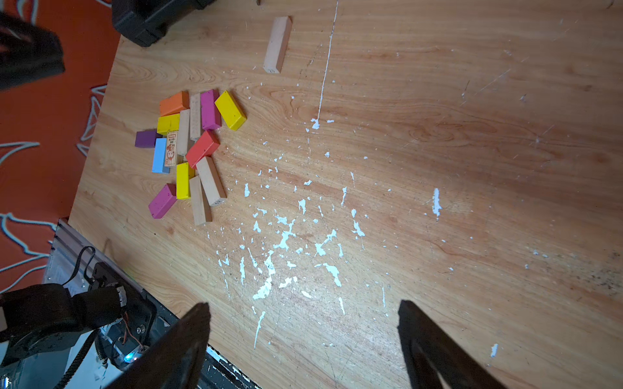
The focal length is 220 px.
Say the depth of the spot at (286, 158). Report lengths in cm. It's about 32.0cm away.
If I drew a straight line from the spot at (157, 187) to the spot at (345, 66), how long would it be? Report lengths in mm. Roughly 393mm.
